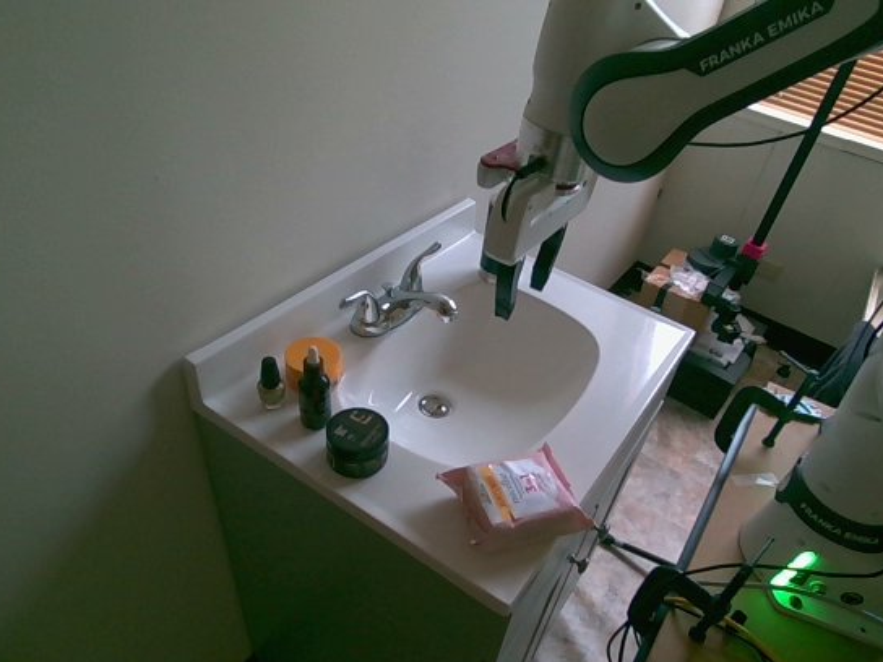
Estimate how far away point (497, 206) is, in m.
0.64
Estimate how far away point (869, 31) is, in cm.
43.5
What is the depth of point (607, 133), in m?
0.52
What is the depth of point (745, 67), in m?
0.47
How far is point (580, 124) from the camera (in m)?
0.53
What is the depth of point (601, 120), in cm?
51.5
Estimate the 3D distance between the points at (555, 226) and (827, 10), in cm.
33.8
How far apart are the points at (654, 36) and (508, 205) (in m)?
0.19
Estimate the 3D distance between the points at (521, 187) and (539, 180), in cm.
3.5
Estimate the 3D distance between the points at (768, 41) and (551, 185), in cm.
24.9
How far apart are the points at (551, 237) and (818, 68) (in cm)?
36.3
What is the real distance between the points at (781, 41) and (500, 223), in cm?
28.3
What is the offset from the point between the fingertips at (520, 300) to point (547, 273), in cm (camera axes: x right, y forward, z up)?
3.5, 0.6, 3.6
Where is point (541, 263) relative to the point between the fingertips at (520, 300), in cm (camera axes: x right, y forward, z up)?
2.7, 0.4, 4.8
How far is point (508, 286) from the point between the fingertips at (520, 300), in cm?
7.3
